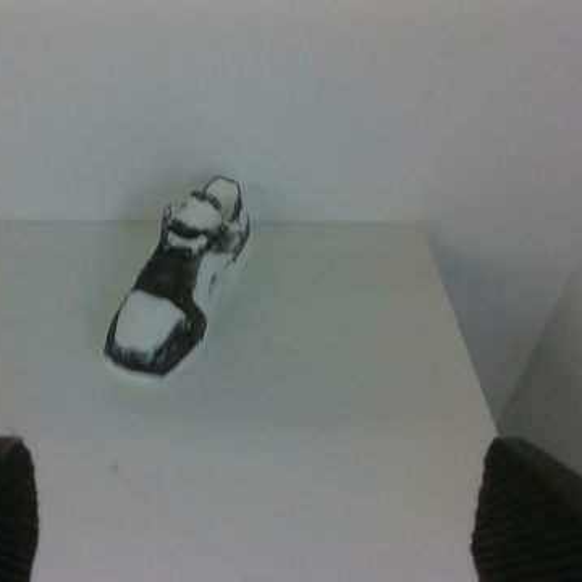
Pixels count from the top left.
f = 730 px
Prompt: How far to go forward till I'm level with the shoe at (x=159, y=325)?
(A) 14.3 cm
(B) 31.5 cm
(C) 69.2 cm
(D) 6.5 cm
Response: B

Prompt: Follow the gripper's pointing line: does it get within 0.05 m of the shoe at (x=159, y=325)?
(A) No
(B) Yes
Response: A

